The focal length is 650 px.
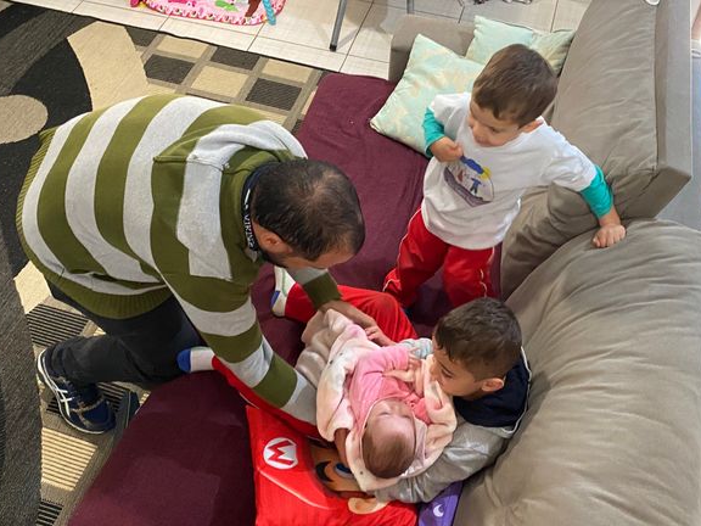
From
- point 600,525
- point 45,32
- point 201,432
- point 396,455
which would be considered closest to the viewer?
point 600,525

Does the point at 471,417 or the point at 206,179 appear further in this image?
the point at 471,417

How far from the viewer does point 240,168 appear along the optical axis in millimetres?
1097

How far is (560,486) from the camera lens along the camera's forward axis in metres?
1.10

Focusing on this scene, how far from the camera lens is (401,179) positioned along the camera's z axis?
6.83 ft

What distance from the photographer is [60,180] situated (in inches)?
47.7

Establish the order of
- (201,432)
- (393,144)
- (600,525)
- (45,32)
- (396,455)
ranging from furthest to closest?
(45,32), (393,144), (201,432), (396,455), (600,525)

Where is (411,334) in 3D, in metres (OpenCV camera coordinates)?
(0.16, 0.18, 1.66)

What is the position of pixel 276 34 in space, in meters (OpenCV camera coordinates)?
(-0.36, -1.12, 3.20)

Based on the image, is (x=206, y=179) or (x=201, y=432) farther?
(x=201, y=432)

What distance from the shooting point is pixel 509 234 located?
173 cm

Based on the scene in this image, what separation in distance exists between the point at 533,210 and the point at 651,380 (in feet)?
1.97

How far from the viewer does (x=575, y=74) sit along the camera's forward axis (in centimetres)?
180

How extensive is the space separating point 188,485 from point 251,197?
731 millimetres

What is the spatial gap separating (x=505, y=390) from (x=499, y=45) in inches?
53.8

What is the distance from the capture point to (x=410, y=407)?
1.41 metres

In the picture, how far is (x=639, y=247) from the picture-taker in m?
1.39

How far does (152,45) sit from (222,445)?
2.21 m

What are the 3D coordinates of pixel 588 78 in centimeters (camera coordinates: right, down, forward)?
(63, -49, 170)

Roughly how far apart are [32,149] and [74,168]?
157 cm

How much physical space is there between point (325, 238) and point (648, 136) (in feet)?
2.75

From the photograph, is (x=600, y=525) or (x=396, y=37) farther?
(x=396, y=37)

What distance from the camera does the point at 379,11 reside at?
341cm
